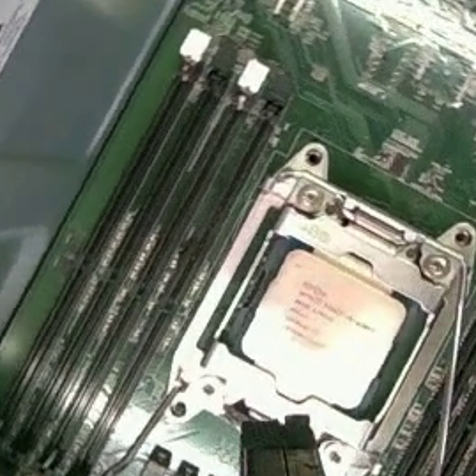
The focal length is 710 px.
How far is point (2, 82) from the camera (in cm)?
13.7
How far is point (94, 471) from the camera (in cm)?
23.0
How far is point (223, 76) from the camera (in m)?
0.222
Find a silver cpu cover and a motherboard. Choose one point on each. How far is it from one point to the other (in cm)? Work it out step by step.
Silver cpu cover: at (331, 303), depth: about 22.3 cm
Motherboard: at (406, 200), depth: about 23.2 cm
Gap in the image plane: about 4.1 cm
Depth gap = 23.2 - 22.3 = 0.9 cm
Straight-line distance = sqrt(gap in the image plane^2 + depth gap^2) = sqrt(4.1^2 + 0.9^2) = 4.2 cm
